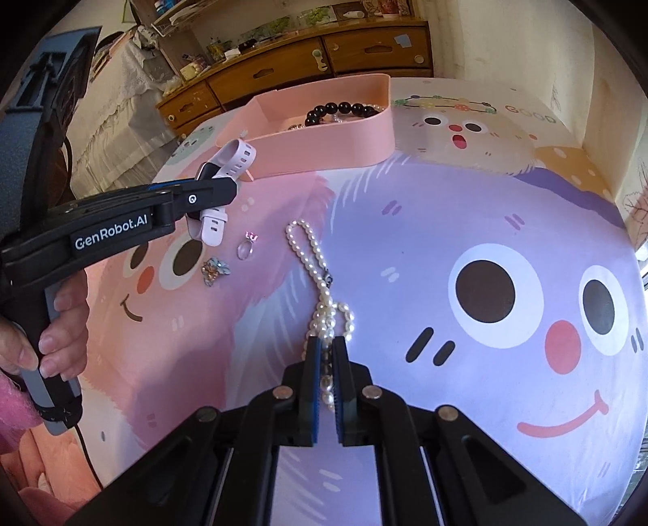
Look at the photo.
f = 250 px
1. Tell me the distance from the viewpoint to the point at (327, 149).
186 mm
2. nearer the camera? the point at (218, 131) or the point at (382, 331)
the point at (382, 331)
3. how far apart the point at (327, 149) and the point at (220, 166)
89 mm
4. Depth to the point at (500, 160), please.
161 mm
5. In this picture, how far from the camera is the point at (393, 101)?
243 mm
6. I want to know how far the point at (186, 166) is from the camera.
319 mm
